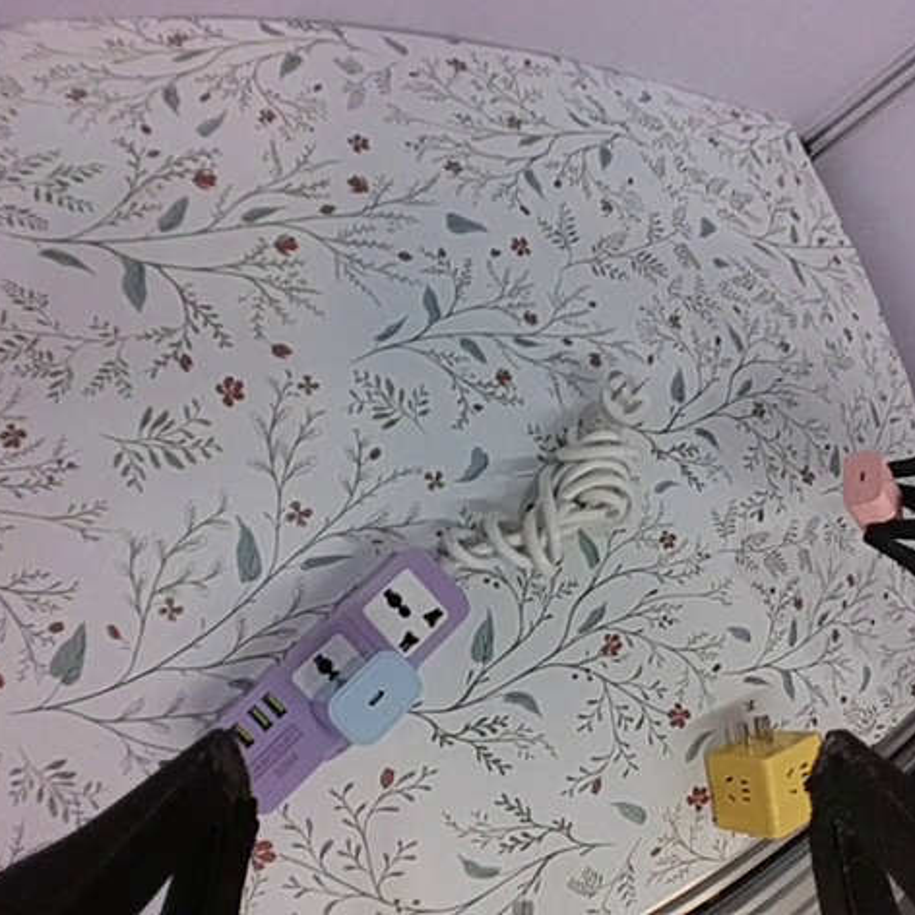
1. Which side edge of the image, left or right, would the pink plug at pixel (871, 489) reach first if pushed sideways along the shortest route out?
right
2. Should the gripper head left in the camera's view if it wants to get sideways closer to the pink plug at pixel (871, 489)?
no
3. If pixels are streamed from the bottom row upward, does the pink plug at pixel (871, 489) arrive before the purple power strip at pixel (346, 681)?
no
